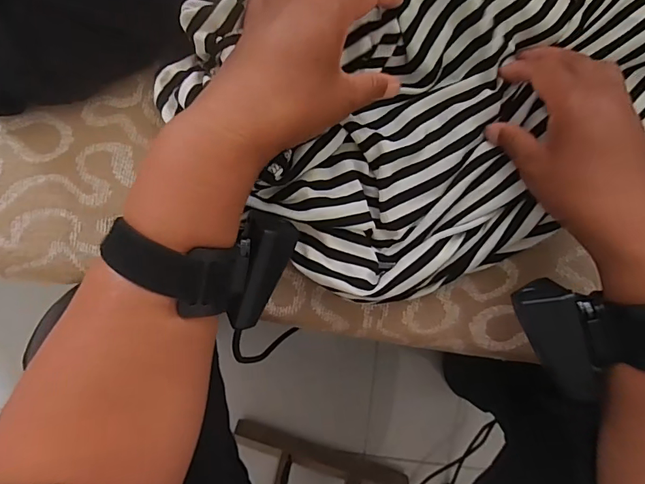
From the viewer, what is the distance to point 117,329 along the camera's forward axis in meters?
0.211

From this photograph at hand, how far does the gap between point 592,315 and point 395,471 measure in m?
0.590

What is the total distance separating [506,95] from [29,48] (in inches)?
13.43

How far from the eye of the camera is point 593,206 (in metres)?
0.257

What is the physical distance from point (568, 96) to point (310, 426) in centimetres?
66.5

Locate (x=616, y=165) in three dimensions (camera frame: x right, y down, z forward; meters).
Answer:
(0.171, -0.045, 0.249)

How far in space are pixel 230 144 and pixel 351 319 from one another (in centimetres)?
18.8

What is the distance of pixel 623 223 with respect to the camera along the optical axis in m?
0.246

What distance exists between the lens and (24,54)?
27.2 cm

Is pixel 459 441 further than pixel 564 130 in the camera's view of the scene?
Yes

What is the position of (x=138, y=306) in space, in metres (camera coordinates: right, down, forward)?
(-0.090, 0.031, 0.214)

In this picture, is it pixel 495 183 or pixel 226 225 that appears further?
pixel 495 183

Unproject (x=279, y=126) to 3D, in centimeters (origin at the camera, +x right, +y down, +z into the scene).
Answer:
(-2.3, -6.2, 22.4)

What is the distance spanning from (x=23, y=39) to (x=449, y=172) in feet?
1.012

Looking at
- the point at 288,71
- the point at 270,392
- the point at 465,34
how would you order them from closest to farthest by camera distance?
the point at 288,71 → the point at 465,34 → the point at 270,392

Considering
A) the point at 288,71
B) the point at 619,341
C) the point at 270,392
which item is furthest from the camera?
the point at 270,392

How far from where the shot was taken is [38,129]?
317mm

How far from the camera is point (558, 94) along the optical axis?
0.904ft

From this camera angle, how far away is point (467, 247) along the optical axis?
1.063ft

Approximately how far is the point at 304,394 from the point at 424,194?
0.552 metres

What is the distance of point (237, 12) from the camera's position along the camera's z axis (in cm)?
27.3

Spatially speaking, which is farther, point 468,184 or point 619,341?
point 468,184

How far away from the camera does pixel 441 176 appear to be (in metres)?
0.320
